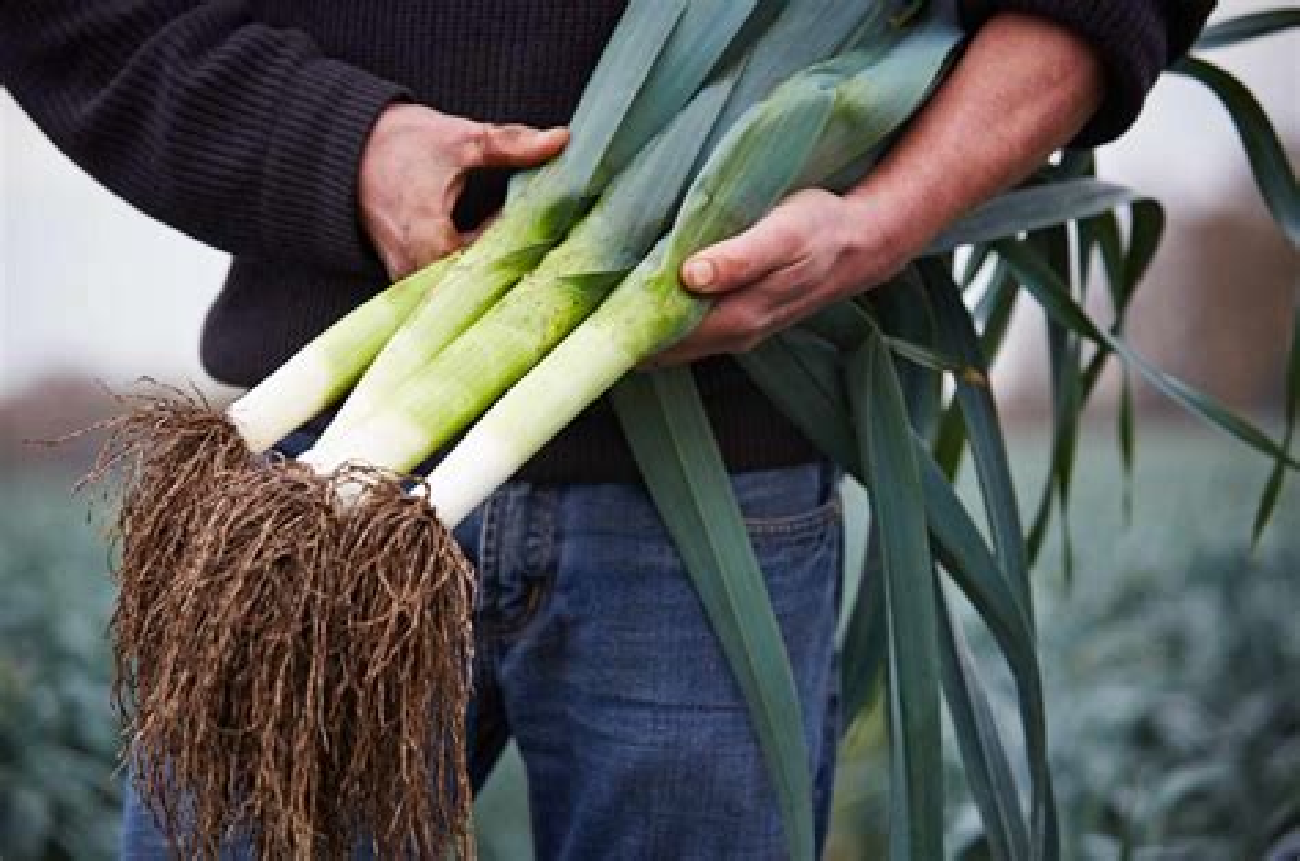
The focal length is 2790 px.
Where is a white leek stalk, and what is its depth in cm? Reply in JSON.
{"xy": [706, 217], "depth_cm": 139.0}
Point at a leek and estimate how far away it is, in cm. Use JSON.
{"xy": [530, 305], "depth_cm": 139.7}
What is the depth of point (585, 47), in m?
1.529
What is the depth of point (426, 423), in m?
1.347
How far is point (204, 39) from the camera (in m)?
1.484
